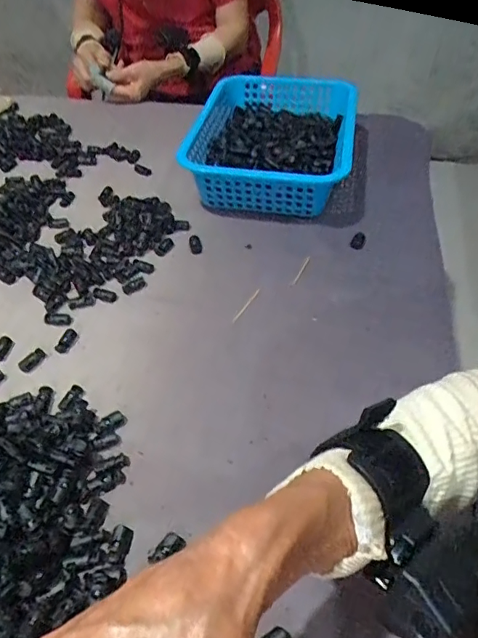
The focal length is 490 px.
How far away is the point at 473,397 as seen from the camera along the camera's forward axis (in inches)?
11.31

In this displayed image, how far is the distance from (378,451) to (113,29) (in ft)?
3.851

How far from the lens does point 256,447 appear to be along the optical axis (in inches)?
17.38

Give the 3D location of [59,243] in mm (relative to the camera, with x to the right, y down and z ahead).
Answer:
(-228, -95, 627)

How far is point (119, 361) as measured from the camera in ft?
1.666

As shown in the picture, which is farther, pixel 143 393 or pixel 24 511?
pixel 143 393

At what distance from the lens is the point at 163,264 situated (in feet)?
1.992

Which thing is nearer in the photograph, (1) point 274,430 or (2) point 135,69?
(1) point 274,430

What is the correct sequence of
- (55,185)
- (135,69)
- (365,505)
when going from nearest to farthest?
(365,505), (55,185), (135,69)

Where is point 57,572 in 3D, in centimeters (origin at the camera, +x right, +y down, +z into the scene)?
(-13.0, 18.1, 35.2)

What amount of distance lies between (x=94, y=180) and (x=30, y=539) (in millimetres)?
530

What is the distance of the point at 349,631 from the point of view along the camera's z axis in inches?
13.35

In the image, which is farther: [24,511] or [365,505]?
[24,511]

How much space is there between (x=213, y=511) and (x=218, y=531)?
0.215m

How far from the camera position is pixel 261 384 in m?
0.483

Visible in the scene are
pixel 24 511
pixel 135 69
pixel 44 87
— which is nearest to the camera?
pixel 24 511

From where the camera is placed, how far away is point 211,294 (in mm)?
587

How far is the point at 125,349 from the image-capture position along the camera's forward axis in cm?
52.0

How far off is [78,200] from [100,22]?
0.657 m

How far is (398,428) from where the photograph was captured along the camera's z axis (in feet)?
0.879

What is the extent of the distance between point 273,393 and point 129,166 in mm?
462

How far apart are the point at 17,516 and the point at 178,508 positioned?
0.398 feet

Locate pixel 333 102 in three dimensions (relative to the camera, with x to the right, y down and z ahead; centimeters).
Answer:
(14.2, -32.4, 74.0)
